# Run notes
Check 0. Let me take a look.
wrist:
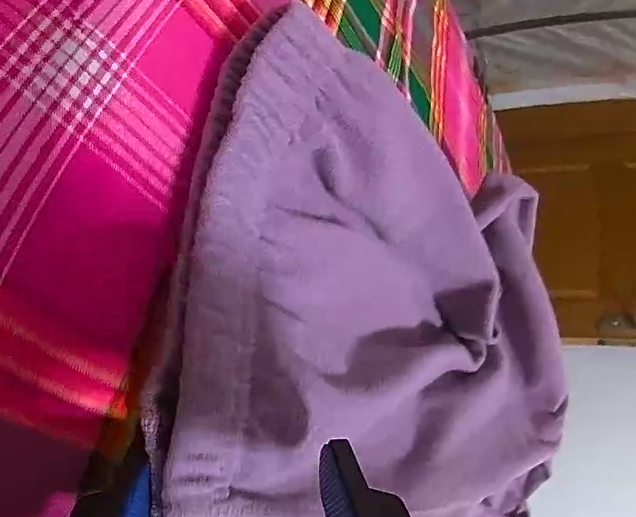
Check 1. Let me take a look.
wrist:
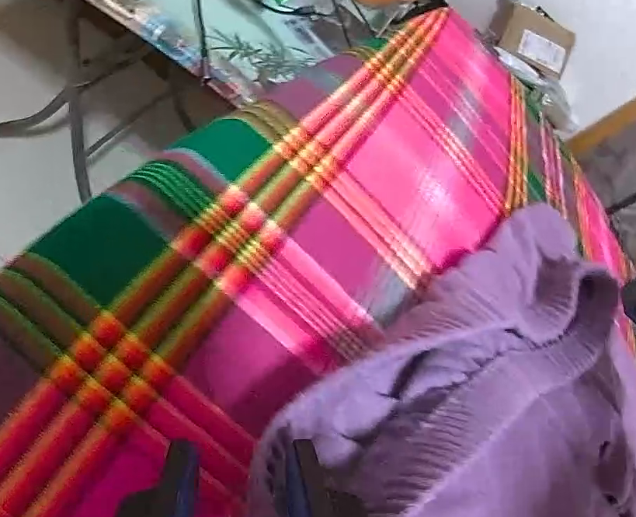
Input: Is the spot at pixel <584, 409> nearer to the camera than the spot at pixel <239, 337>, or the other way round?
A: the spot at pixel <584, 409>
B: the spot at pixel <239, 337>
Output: B
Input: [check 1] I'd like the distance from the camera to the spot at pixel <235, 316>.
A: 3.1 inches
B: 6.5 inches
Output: B
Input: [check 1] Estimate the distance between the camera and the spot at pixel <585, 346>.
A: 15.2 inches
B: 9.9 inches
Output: B
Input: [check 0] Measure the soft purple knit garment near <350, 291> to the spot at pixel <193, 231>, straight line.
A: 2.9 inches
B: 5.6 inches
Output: A
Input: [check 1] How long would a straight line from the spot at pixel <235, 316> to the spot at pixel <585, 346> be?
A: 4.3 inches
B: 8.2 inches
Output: B
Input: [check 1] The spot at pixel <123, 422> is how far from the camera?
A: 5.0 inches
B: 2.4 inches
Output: A
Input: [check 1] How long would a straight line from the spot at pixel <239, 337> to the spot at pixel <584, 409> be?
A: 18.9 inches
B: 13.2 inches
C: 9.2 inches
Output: C
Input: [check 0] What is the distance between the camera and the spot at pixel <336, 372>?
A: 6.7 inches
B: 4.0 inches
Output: A
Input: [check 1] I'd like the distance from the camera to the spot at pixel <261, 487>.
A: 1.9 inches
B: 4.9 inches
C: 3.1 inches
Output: B
